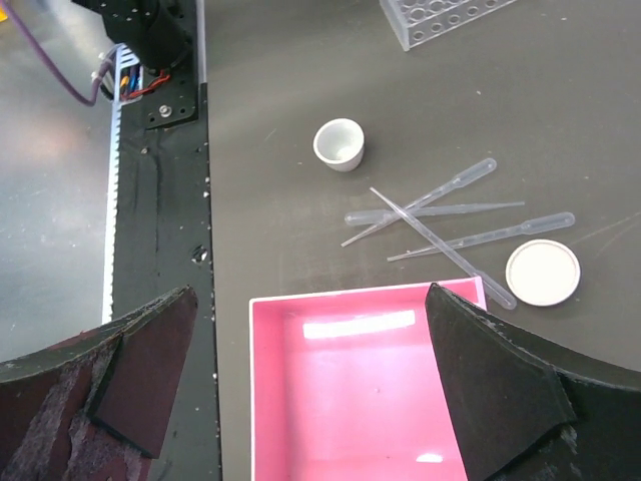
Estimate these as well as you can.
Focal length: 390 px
Comparing the small white cup-shaped dish @ (x=339, y=140) with the pink tray @ (x=351, y=408), which one lies farther from the fingertips of the gripper?
=> the small white cup-shaped dish
If the small white cup-shaped dish @ (x=339, y=140) stays put, which way does the pipette @ (x=495, y=290) go to reach it, right or left?
=> left
In the image, does the pink tray @ (x=351, y=408) appear up or down from the pipette @ (x=495, y=290)?
=> down
Would moving the gripper ahead by 7 centimeters leave its fingertips short of the pipette @ (x=495, y=290)?
=> yes
